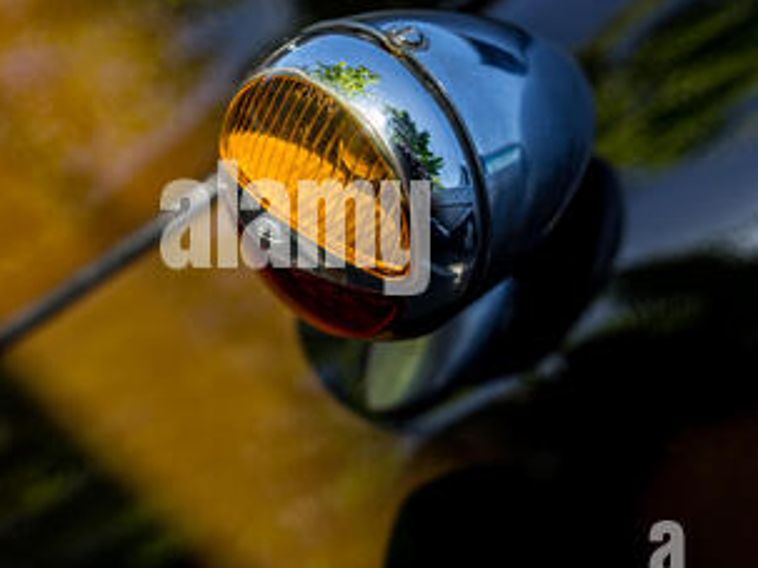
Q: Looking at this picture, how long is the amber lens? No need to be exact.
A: That's around 6 cm.
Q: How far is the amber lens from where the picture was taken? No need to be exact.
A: Somewhere near 32 cm.
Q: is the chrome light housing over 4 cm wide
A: yes
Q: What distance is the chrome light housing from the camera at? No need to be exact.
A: About 32 cm.
